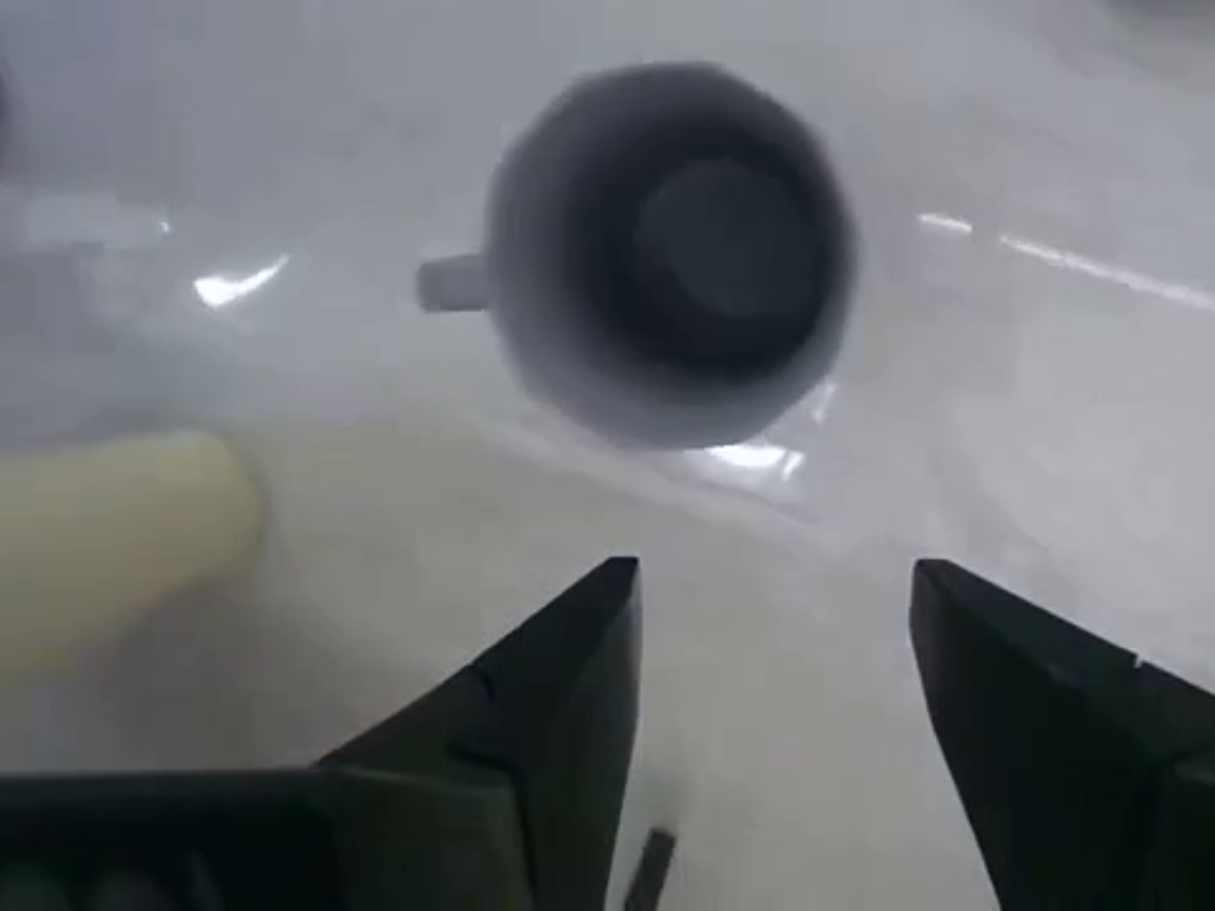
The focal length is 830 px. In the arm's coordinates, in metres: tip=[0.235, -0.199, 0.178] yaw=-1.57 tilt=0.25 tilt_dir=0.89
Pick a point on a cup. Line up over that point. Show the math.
Cup: at (74, 532)
Spot straight below the gripper: (855, 402)
Error right in the image ≈ -0.229 m
Error up in the image ≈ -0.033 m
Image right, in the arm's axes = (cos(yaw), sin(yaw)) = (cos(-1.57), sin(-1.57)) = (0.001, -1.000)
Image up, in the arm's axes = (-sin(yaw), cos(yaw)) = (1.000, 0.001)
Move = error right · image right + error up · image up = -0.229 · (0.001, -1.000) + (-0.033) · (1.000, 0.001) = (-0.033, 0.229) m
Goal = tip + move = (0.235, -0.199) + (-0.033, 0.229) = (0.202, 0.030) m
Distance to move = √((-0.033)² + 0.229²) = 0.231 m
Lined up before the move (within 0.02 m)? 0.231 ≥ 0.02, so no
